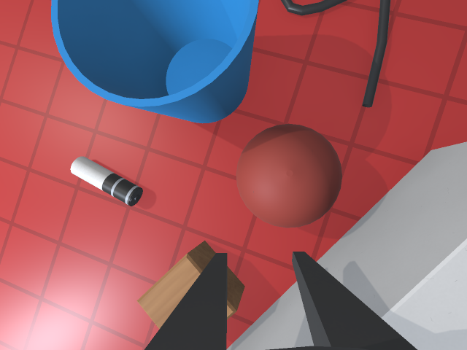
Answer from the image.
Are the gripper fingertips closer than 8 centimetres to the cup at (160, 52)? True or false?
false
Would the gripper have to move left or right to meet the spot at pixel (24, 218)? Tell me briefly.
It's left for the spot at pixel (24, 218).
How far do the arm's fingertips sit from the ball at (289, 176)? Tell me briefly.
The fingertips are 3.9 centimetres from the ball at (289, 176).
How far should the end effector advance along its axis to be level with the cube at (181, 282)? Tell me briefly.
About 2.8 centimetres, forward only.
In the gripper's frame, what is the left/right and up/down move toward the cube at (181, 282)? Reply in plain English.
3.8 centimetres to the left and 3.8 centimetres down to line up with the cube at (181, 282).
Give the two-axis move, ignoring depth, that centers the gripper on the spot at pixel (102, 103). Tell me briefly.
Slide 10.6 centimetres to the left and 4.4 centimetres up.
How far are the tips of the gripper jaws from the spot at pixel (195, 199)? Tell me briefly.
9.0 centimetres from the fingertips.
